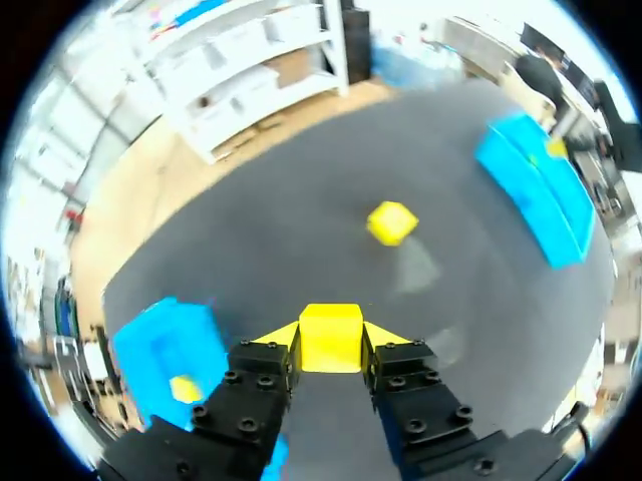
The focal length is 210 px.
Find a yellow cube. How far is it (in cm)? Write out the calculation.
Position in the image: (391, 220)
Edges: (377, 208), (405, 236)
Size in the image = sqrt((405 - 377)^2 + (236 - 208)^2) = 40 px
Actual size ≈ 4.0 cm
Depth = focal length * actual size / size in the image = 210 * 4.0 / 40 = 21.0 cm
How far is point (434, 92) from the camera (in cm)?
31.1
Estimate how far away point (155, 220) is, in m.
1.152
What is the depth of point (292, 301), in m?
0.224
